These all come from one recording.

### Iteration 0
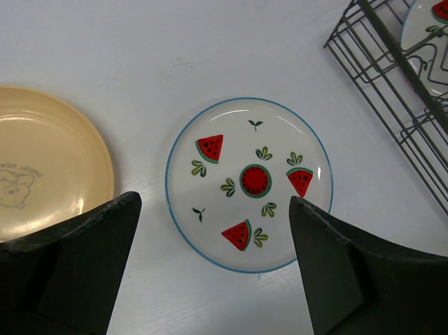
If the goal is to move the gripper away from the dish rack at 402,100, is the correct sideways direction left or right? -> left
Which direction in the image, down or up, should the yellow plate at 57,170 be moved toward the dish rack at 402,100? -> up
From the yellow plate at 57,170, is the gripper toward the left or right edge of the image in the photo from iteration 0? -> right
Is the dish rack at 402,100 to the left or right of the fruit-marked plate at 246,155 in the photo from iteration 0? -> right

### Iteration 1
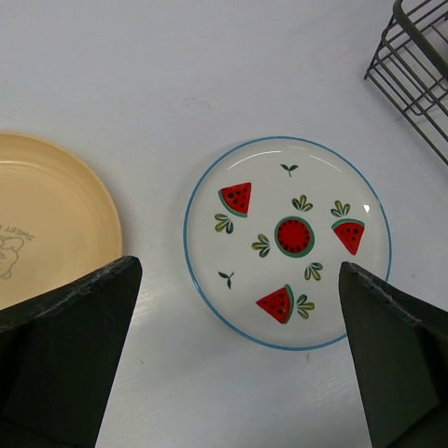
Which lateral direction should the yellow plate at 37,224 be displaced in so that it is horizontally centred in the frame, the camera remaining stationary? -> right
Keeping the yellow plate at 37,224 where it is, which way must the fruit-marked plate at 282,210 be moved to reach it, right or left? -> left
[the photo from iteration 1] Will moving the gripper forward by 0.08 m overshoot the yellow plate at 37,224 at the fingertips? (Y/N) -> N
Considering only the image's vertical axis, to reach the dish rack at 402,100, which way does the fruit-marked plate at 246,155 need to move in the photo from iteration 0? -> up
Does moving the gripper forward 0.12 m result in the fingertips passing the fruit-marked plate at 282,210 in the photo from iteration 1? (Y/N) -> N
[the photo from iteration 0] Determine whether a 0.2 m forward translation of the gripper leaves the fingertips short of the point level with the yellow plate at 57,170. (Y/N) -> N
